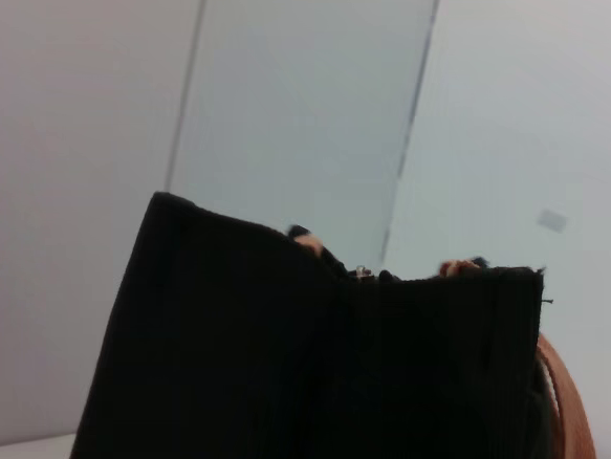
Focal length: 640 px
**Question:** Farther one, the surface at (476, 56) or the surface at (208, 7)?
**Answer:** The surface at (476, 56)

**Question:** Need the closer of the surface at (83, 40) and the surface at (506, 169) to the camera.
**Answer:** The surface at (83, 40)

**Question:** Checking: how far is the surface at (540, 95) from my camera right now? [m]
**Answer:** ~0.798 metres

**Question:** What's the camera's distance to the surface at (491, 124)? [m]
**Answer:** ~0.824 metres

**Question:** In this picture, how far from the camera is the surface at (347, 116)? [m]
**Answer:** ~0.744 metres

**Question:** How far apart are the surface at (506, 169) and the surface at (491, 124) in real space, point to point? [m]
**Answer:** ~0.063 metres

